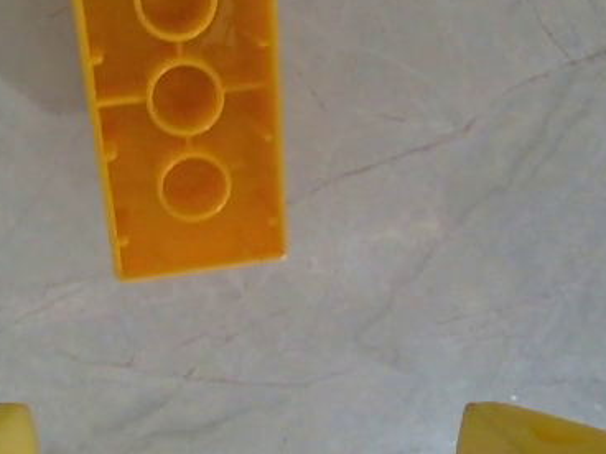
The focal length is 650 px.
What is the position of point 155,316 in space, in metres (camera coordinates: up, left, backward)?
(-0.020, 0.033, -0.145)

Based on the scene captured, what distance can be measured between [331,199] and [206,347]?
0.150ft

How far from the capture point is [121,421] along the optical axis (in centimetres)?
15.5

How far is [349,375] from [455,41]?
0.085 m

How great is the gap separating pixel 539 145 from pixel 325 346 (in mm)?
69

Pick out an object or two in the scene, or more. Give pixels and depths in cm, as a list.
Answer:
- yellow-orange lego brick [191, 78]: 10.7 cm

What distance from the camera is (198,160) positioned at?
0.367ft

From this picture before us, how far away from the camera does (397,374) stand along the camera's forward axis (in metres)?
0.172

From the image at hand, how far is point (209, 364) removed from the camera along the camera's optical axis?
0.155m

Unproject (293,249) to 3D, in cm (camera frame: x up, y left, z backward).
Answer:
(-0.5, 0.2, -14.7)

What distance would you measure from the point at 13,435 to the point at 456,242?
0.357 ft

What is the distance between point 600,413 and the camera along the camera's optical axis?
19.9cm

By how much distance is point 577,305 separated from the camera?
0.178 m

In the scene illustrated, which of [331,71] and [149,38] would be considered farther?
[331,71]

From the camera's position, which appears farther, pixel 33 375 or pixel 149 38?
pixel 33 375

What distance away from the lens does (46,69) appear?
0.116 metres

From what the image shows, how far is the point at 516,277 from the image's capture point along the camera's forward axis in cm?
16.8

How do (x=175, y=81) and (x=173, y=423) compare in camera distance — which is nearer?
(x=175, y=81)
